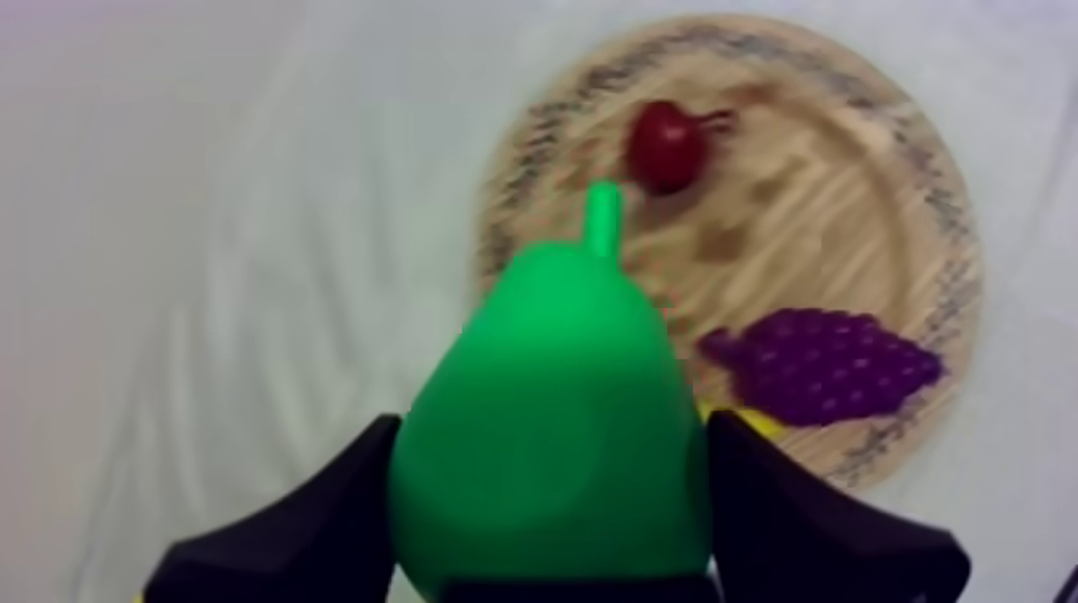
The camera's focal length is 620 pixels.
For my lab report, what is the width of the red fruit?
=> My estimate is 4.8 centimetres.
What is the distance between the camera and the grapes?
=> 31.1 centimetres, roughly.
